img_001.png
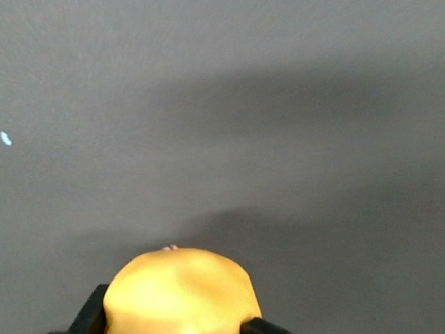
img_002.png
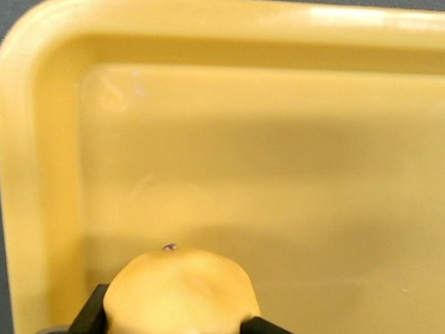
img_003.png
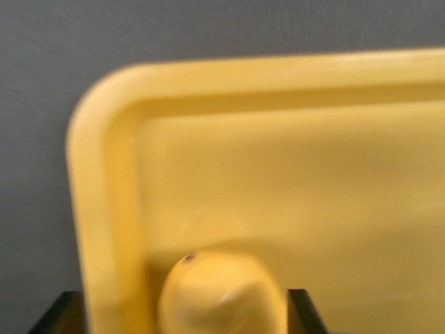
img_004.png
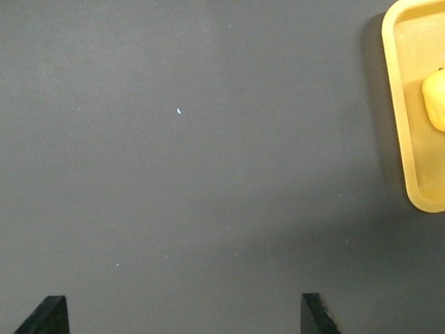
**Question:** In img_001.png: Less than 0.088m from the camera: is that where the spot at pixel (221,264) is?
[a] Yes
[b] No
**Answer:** [b]

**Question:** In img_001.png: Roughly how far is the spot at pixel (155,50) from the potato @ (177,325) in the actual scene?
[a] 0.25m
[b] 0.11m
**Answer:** [b]

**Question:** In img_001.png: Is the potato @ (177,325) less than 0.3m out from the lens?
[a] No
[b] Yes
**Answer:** [b]

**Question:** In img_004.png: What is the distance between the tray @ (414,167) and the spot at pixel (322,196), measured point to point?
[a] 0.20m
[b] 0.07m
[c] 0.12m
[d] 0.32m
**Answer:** [c]

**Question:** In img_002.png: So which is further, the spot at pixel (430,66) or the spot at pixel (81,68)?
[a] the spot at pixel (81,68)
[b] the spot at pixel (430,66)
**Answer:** [b]

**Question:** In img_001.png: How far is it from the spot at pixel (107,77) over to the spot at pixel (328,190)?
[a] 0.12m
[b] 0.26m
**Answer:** [a]

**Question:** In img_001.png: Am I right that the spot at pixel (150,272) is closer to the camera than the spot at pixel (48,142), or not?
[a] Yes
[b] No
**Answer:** [a]

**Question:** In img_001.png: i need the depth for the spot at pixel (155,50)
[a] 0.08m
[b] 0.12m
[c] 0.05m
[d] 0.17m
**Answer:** [d]

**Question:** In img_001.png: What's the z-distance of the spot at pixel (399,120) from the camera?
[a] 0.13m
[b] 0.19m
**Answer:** [b]

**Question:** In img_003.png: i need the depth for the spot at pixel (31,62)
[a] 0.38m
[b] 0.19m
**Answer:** [b]

